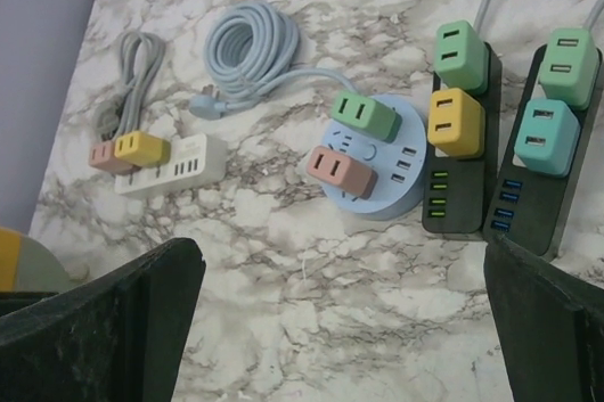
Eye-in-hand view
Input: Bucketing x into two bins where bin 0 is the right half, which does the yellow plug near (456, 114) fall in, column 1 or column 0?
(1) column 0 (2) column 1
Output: 1
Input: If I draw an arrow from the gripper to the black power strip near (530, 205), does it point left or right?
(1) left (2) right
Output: 2
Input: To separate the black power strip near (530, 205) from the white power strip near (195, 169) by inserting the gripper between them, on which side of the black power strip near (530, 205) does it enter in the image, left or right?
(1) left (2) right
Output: 1
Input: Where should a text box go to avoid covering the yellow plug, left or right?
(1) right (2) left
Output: 2
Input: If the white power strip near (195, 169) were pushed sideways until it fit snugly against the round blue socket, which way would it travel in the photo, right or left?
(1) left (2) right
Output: 2
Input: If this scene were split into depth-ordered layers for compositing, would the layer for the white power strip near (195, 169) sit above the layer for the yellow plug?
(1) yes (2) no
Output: 2
